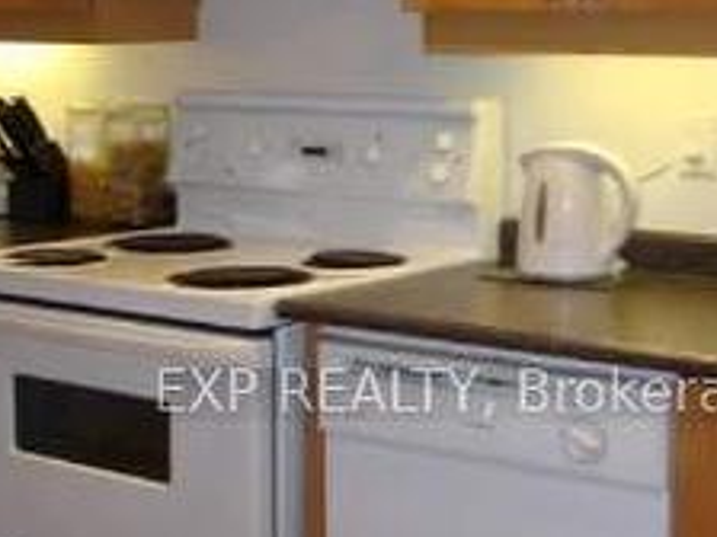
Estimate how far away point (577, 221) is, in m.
2.941
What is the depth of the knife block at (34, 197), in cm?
383.2
